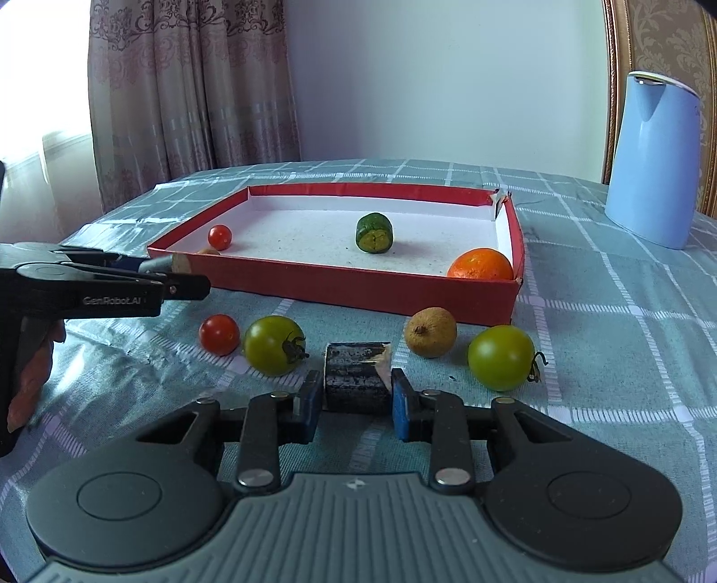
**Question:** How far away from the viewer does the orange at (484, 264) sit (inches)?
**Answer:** 7.8 inches

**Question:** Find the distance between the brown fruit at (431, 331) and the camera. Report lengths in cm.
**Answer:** 17.6 centimeters

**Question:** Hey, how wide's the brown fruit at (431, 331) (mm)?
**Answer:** 29 millimeters

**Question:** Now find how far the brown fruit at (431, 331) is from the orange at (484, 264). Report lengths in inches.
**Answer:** 2.4 inches

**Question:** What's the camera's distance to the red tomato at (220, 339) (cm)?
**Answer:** 19.2 centimeters

